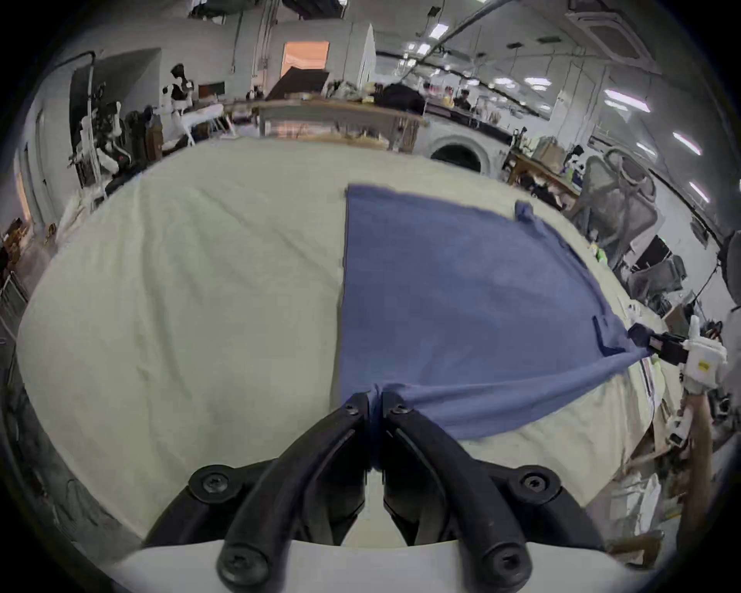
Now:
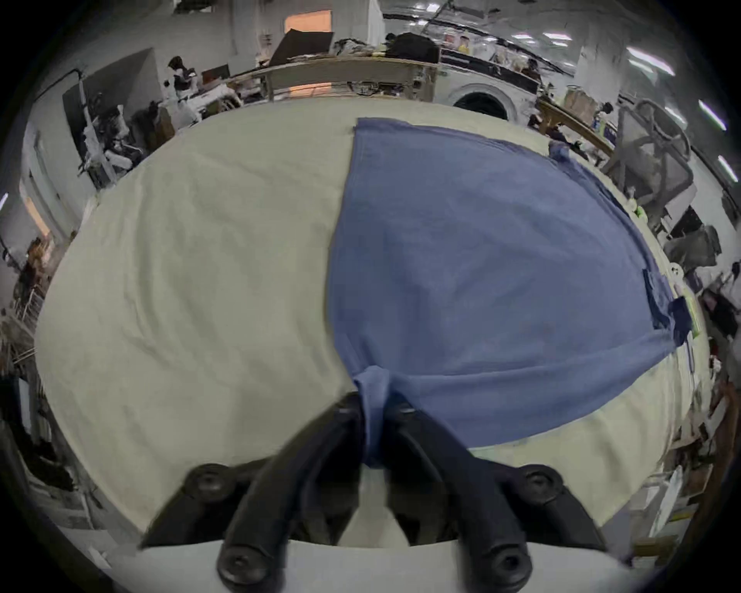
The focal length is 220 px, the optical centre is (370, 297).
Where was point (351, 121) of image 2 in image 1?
[342, 183]
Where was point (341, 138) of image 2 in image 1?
[334, 203]
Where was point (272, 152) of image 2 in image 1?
[273, 211]
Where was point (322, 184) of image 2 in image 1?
[323, 259]
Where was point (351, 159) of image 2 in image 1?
[346, 232]
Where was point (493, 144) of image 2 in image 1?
[466, 209]
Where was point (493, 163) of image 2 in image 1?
[463, 234]
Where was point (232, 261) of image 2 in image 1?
[252, 327]
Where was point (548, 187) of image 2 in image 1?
[510, 253]
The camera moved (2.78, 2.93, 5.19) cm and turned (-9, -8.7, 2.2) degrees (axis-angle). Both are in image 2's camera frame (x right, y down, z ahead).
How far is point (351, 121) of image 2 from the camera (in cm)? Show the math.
Same point in image 1: (342, 183)
Lens distortion: too large to triangulate
Depth ≈ 32.7 cm
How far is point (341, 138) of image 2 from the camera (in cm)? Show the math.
Same point in image 1: (334, 203)
Lens distortion: too large to triangulate
Depth ≈ 26.7 cm
